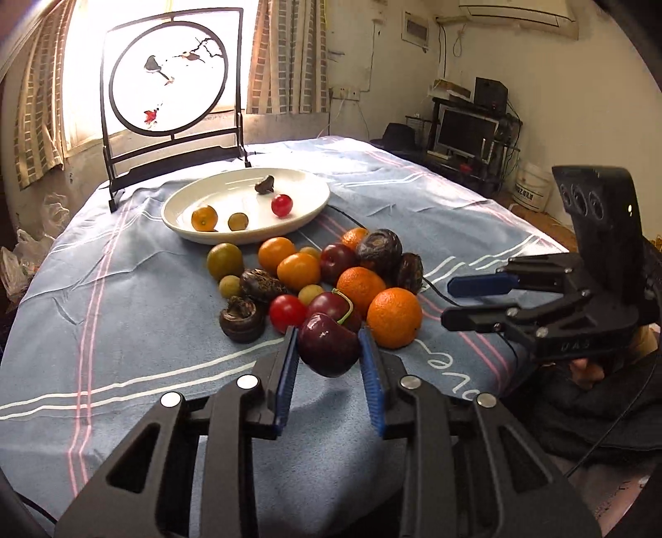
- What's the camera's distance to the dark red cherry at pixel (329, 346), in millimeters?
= 103
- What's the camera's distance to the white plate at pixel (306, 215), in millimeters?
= 294
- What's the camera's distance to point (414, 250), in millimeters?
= 302
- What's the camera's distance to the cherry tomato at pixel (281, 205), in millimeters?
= 333
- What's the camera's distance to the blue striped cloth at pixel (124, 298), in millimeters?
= 211
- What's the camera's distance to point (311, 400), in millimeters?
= 139
